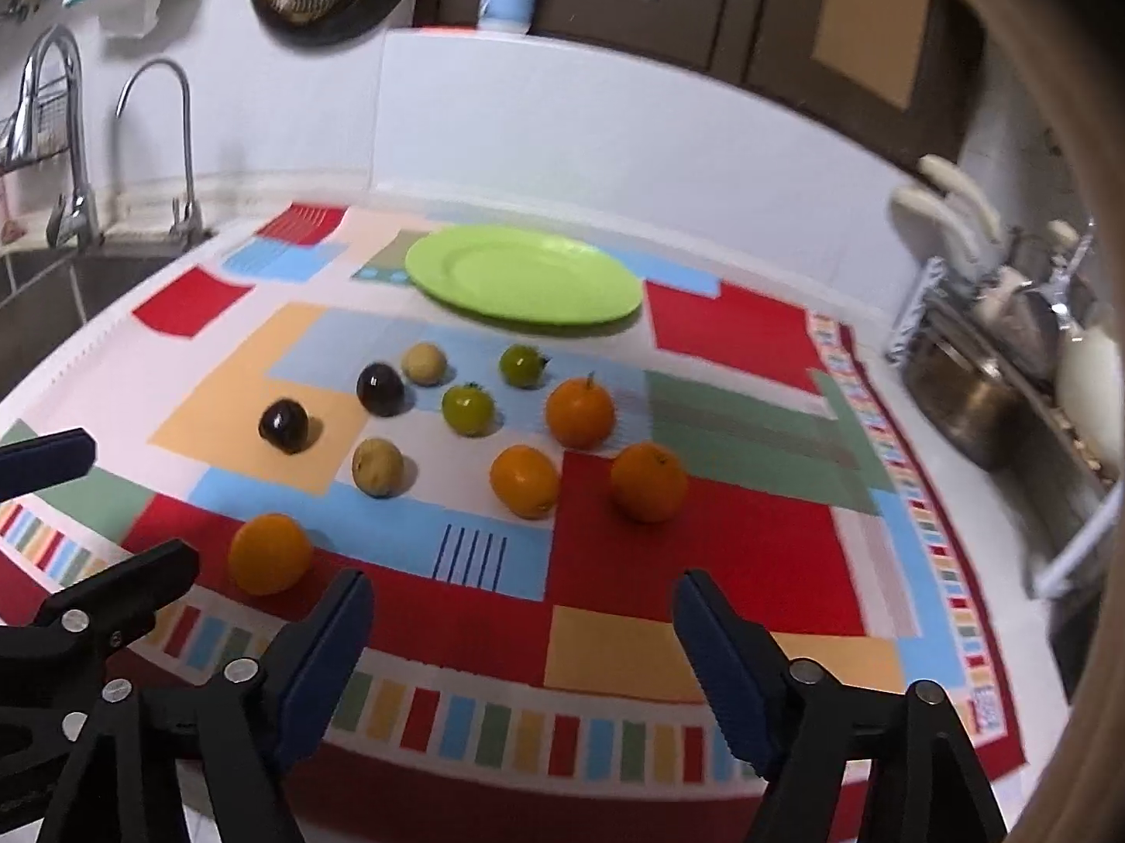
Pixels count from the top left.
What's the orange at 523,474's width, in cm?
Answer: Something like 4 centimetres.
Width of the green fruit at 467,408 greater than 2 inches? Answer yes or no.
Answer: No
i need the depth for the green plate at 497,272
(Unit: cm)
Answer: The green plate at 497,272 sits about 43 centimetres away.
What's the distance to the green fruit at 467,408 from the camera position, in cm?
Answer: That's 25 centimetres.
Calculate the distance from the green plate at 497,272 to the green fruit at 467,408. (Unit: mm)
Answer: Close to 229 millimetres.
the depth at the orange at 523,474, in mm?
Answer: The orange at 523,474 sits about 218 millimetres away.
